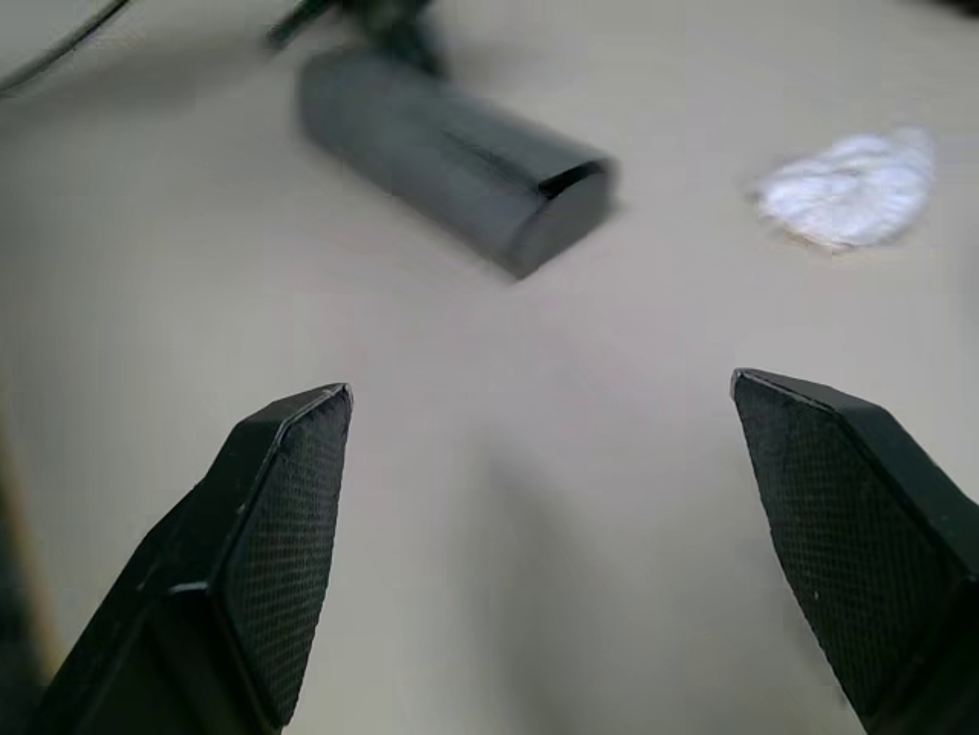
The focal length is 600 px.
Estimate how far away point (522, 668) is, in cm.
13.1
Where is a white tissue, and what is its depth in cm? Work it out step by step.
Position in the image: (848, 198)
Endpoints: (836, 144), (862, 245)
Span in the image = sqrt((862 - 836)**2 + (245 - 144)**2) = 104 px
True span ~ 4.4 cm
Distance = focal length * true span / span in the image = 600 * 4.4 / 104 = 25.4 cm
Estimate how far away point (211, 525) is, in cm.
6.0
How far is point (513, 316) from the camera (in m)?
0.217
